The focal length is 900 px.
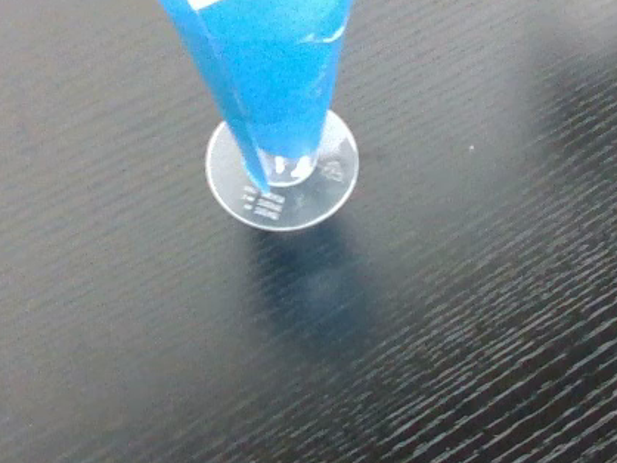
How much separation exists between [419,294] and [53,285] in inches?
4.72

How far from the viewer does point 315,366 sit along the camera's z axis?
11.14 inches

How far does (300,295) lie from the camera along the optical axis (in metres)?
0.295

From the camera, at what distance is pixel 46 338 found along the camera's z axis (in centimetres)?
29.1

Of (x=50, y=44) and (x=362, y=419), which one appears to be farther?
(x=50, y=44)

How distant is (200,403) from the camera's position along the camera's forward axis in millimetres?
279

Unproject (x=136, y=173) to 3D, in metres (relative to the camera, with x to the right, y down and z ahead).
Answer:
(-0.060, -0.020, 0.318)

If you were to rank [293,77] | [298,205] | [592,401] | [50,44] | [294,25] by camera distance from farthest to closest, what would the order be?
1. [50,44]
2. [298,205]
3. [592,401]
4. [293,77]
5. [294,25]

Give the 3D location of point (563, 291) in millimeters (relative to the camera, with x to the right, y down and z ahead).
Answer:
(84, 20, 292)

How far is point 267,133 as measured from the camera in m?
0.266

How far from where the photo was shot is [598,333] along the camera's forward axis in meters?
0.284

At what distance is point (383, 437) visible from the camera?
27.2 cm

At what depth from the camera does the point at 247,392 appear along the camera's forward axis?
11.03 inches

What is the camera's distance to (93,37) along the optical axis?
34.5cm

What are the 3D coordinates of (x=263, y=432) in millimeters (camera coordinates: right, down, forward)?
(-14, 62, 274)

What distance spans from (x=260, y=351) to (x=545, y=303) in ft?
0.309

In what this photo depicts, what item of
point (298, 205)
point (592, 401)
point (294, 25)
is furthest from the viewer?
point (298, 205)

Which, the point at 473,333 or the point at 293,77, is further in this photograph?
the point at 473,333

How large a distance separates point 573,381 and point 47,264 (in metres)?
0.175

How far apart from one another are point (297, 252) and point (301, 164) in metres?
0.030

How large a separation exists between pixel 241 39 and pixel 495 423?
14.0 cm
